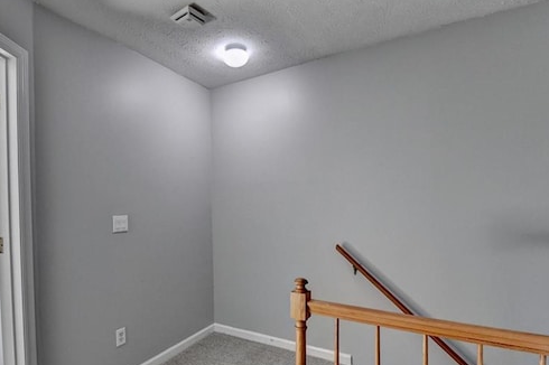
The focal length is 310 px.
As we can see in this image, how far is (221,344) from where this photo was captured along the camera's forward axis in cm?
263

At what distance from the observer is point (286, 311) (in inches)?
103

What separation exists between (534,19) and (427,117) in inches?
28.9

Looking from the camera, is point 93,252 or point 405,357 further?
point 405,357

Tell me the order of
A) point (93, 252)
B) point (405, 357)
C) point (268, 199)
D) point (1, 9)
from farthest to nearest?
point (268, 199)
point (405, 357)
point (93, 252)
point (1, 9)

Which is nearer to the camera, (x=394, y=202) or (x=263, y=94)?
(x=394, y=202)

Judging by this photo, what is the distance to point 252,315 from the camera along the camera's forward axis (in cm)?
273

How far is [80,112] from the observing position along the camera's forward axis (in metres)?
1.86

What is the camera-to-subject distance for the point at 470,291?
6.78 ft

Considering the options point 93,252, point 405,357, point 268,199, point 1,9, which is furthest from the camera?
point 268,199

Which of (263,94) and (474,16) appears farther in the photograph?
(263,94)

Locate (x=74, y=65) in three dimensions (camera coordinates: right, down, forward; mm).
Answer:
(-1215, -706, 1854)

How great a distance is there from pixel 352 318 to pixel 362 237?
1.24 meters

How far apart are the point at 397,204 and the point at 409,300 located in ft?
2.19

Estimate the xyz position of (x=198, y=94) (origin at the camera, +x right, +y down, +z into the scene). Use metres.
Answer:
(-0.71, -0.81, 2.92)

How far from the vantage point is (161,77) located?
251cm

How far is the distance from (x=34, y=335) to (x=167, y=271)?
1014 mm

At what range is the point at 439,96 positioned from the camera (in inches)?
87.1

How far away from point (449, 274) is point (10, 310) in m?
2.55

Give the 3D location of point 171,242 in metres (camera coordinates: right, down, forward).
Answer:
(-0.85, 0.49, 2.50)

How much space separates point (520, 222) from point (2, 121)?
2898 millimetres

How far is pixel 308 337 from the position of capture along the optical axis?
2529 mm

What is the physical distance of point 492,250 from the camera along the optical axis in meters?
2.02
